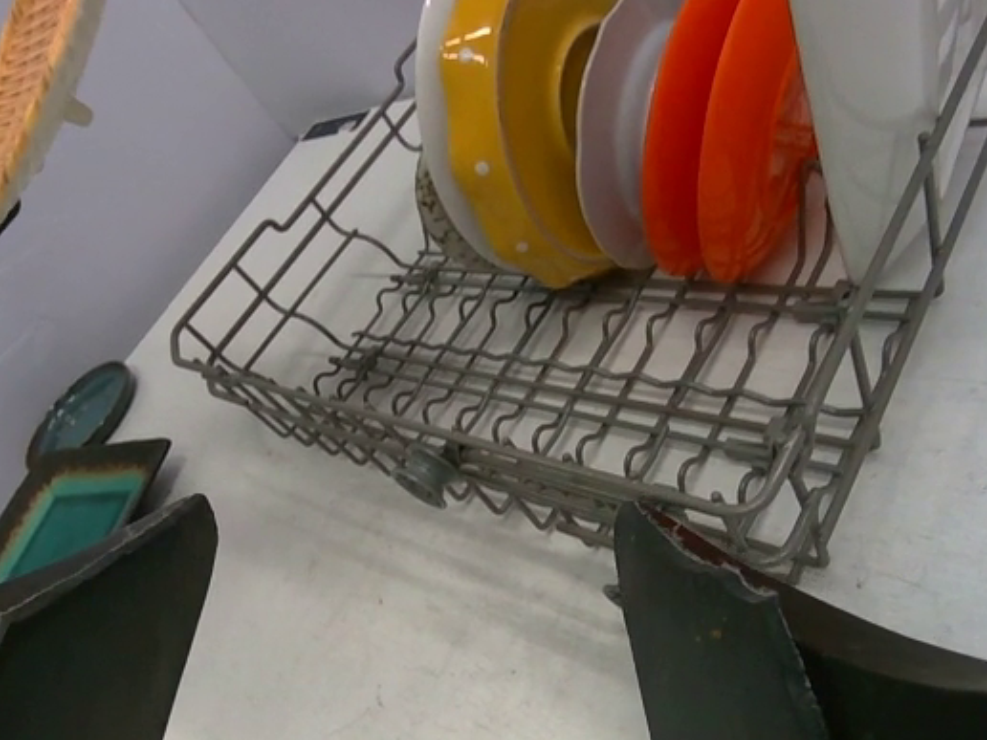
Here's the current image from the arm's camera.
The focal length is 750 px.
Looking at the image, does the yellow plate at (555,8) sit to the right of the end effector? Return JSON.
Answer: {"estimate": true}
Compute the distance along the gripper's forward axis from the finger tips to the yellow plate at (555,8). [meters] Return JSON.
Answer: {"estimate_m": 0.310}
